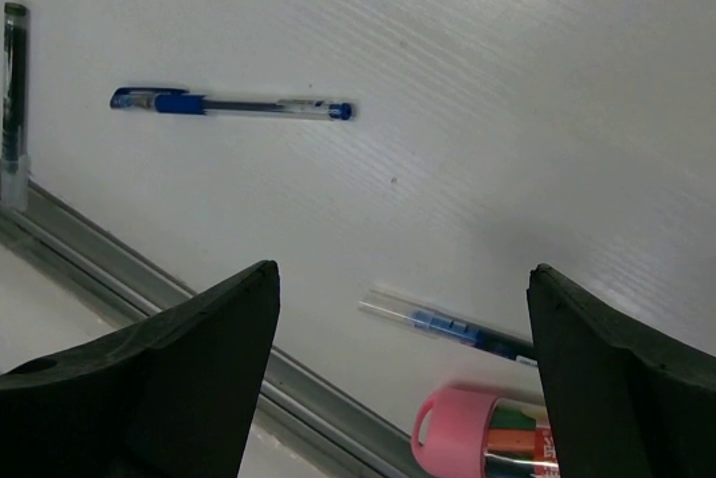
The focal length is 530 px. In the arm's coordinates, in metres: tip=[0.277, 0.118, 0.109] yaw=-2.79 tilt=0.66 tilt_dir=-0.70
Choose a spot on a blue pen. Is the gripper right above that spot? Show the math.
Blue pen: at (163, 100)
Where the gripper would land: (488, 188)
Gap right in the picture ≈ -0.174 m
Gap up in the picture ≈ 0.033 m
Picture right, in the arm's axes = (cos(yaw), sin(yaw)) = (cos(-2.79), sin(-2.79)) = (-0.939, -0.344)
Picture up, in the arm's axes = (-sin(yaw), cos(yaw)) = (0.344, -0.939)
Move = gap right * picture right + gap up * picture up = -0.174 * (-0.939, -0.344) + 0.033 * (0.344, -0.939) = (0.175, 0.029) m
New position = tip + move = (0.277, 0.118) + (0.175, 0.029) = (0.452, 0.147) m
Distance to move = sqrt(0.175^2 + 0.029^2) = 0.177 m
Lined up (within 0.02 m)? 0.177 >= 0.02, so no
